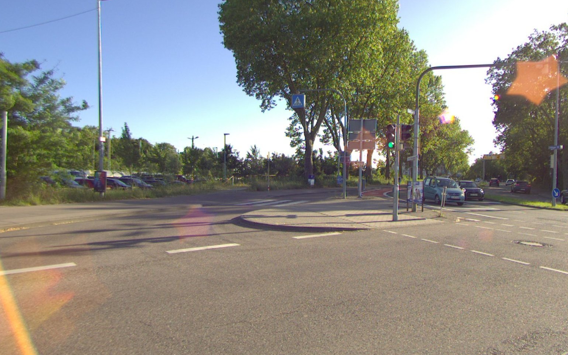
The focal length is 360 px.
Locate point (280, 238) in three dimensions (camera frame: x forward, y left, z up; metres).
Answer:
(8.31, 0.08, -1.34)

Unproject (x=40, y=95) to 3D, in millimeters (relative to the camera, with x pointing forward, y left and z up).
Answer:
(16800, 10932, 3554)

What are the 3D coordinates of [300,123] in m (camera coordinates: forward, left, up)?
(38.82, -1.76, 5.56)

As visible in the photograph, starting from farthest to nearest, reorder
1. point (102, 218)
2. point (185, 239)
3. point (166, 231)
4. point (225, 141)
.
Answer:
1. point (225, 141)
2. point (102, 218)
3. point (166, 231)
4. point (185, 239)

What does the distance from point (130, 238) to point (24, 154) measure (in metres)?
13.0

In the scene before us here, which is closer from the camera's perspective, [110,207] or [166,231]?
[166,231]

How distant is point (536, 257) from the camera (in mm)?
6832

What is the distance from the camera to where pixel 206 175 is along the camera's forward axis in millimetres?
35240

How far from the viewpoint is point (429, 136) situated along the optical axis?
249ft

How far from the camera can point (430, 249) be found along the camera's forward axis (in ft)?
24.1

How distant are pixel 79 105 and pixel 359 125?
15249mm

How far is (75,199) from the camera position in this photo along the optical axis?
15243 mm

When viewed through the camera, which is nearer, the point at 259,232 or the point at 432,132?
the point at 259,232

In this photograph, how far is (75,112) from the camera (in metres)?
18.9

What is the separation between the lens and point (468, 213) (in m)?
14.9

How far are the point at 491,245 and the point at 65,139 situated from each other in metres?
17.9

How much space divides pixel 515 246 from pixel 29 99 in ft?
65.9

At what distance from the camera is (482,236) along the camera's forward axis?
9140 millimetres

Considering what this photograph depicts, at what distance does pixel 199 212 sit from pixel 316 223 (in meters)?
5.15

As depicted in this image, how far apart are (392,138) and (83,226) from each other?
9.67 metres

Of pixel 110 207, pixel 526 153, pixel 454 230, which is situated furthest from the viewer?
pixel 526 153

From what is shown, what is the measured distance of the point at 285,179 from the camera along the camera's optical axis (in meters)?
34.5

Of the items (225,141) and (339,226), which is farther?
(225,141)
